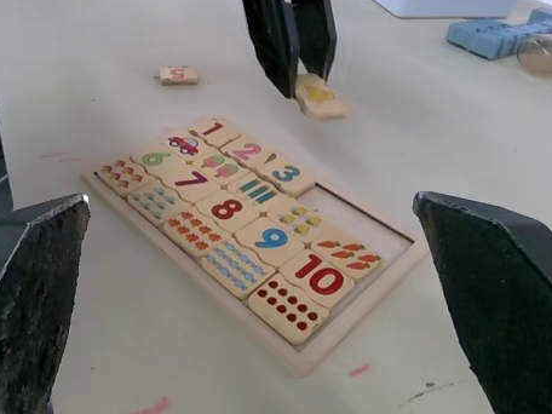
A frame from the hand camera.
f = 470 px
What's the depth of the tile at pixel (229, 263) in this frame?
about 10.6 inches
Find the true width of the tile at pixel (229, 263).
about 1.3 inches
